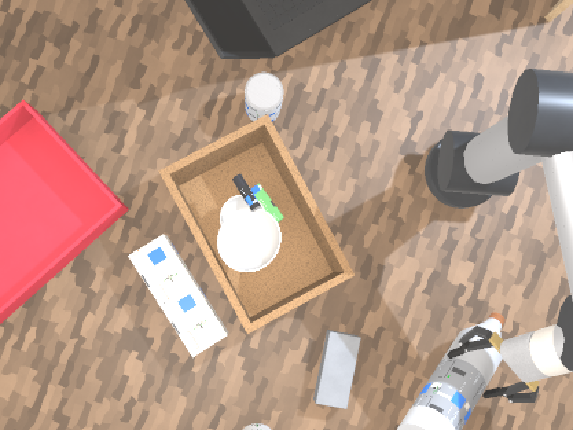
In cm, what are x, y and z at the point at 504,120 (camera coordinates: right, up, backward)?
(31.5, 13.7, -108.9)

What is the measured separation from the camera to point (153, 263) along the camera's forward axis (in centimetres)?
132.0

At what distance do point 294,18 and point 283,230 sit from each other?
0.393 meters

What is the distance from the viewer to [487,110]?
144.3 centimetres

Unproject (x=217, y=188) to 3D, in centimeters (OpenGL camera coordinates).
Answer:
(-12.6, 4.8, -140.2)

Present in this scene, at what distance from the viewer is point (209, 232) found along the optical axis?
1395mm

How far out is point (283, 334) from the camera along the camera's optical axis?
1.390 metres

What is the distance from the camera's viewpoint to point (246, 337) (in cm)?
138.6

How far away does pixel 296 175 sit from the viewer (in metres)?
1.243

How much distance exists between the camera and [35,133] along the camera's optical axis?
139.2cm

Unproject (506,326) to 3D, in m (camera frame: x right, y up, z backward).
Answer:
(0.418, -0.211, -1.413)

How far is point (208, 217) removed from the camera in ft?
4.582

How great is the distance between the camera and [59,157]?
1.391m
